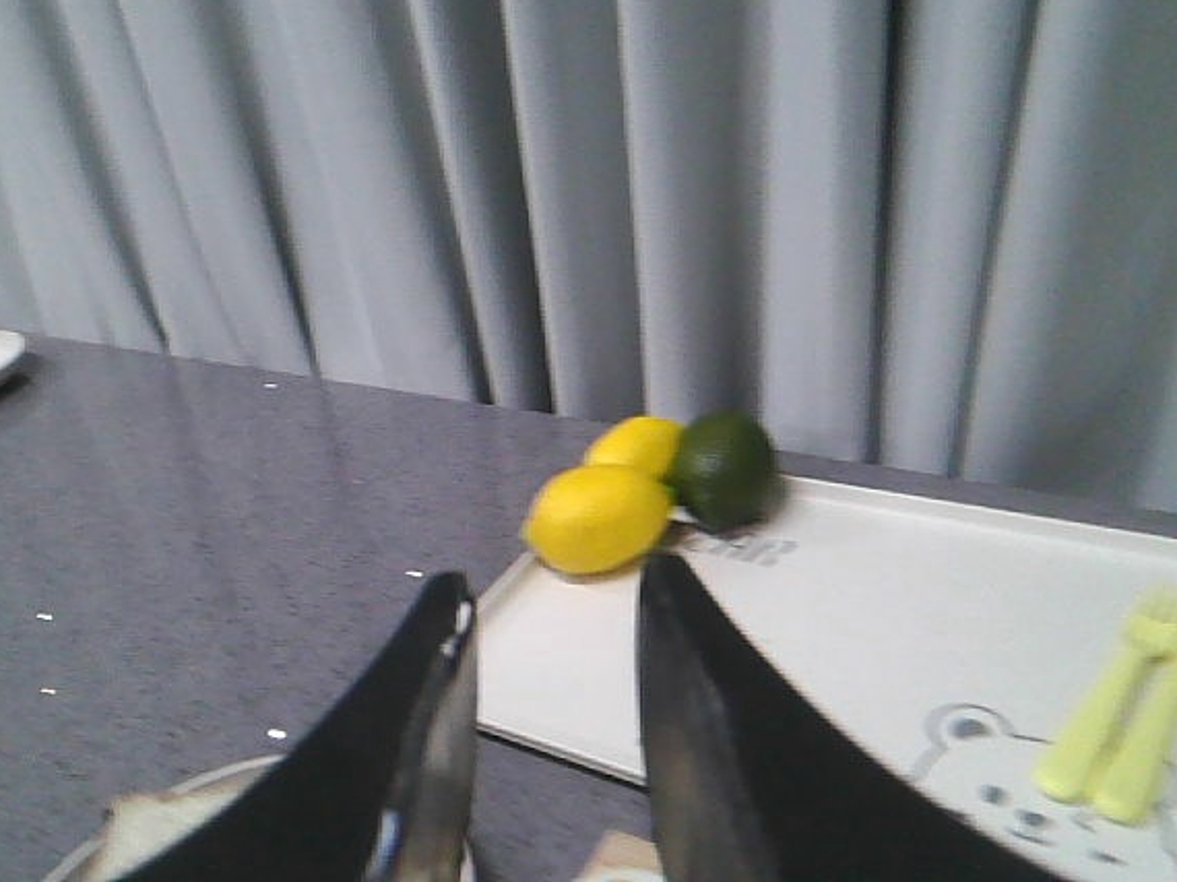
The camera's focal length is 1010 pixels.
> What width must the gripper clear to close on the whole lemon near x=599, y=515?
a: 2 centimetres
b: 4 centimetres
c: 8 centimetres
d: 16 centimetres
c
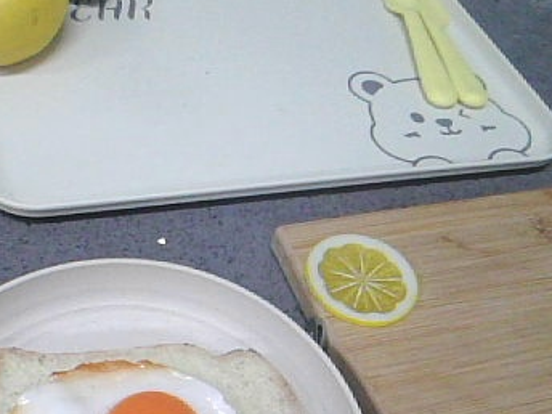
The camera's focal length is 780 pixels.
> What width must the gripper clear to close on the lemon near x=361, y=278?
a: 4 centimetres
b: 6 centimetres
b
